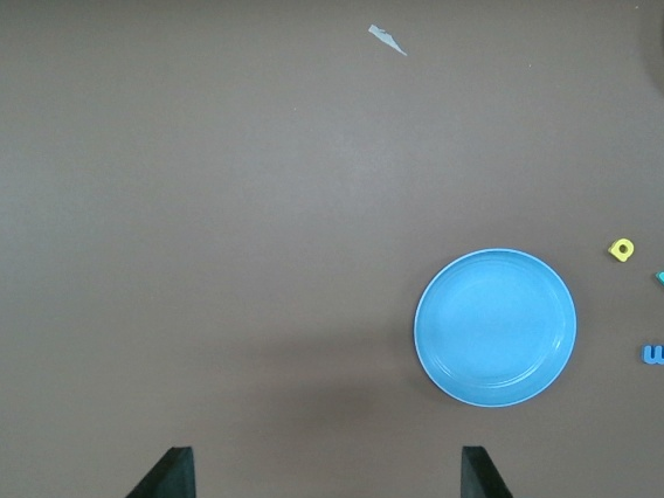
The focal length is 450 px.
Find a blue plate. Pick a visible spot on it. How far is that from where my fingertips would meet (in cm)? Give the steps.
Where the fingertips would meet: at (329, 457), depth: about 16.4 cm
Blue plate: at (496, 322), depth: about 56.8 cm
Ahead = object depth - fingertip depth = 56.8 - 16.4 = 40.4 cm
Right of the fingertips: about 18.4 cm
Down from the fingertips: about -1.7 cm
Distance = sqrt(ahead^2 + right^2 + down^2) = sqrt(40.4^2 + 18.4^2 + (-1.7)^2) = 44.4 cm
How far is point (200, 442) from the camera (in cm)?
59.4
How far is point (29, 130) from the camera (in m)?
0.55
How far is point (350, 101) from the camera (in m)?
0.54
